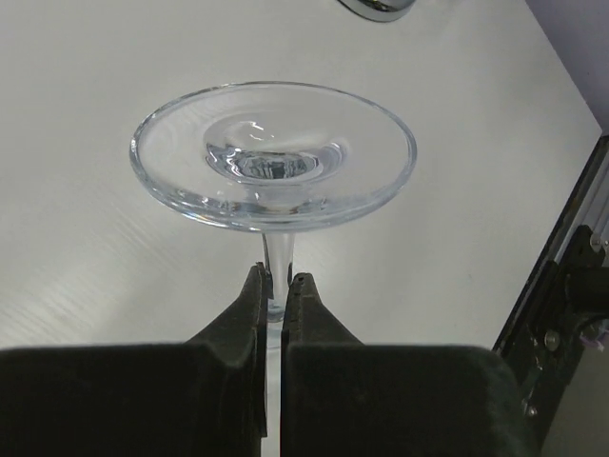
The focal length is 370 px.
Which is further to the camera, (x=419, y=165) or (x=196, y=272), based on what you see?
(x=419, y=165)

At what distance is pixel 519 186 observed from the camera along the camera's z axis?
0.504 metres

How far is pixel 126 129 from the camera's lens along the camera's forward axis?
296 millimetres

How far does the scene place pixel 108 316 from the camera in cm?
28.0

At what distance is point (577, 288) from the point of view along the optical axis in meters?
0.500

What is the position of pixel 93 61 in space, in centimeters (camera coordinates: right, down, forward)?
(-16.7, -13.4, 28.9)

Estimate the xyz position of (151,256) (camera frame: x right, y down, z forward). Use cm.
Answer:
(-12.4, 1.9, 29.7)

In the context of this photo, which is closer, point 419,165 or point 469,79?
point 419,165

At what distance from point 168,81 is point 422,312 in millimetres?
343

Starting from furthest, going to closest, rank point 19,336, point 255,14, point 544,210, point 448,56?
point 544,210 > point 448,56 > point 255,14 > point 19,336

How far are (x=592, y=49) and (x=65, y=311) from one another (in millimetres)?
749

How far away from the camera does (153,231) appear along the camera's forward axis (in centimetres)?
29.9

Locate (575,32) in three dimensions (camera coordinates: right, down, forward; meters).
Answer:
(0.403, -0.301, 0.555)

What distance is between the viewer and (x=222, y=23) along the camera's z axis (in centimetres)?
33.7

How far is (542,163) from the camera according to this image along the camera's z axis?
20.98 inches

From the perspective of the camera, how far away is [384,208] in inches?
15.82

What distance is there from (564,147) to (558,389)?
0.353 m

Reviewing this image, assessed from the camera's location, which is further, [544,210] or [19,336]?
[544,210]

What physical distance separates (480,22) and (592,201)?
0.326 meters

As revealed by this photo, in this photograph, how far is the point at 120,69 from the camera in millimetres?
297

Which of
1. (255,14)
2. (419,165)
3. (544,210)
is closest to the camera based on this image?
(255,14)

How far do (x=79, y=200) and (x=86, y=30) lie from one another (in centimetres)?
13.4

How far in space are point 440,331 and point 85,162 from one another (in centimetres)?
38.9
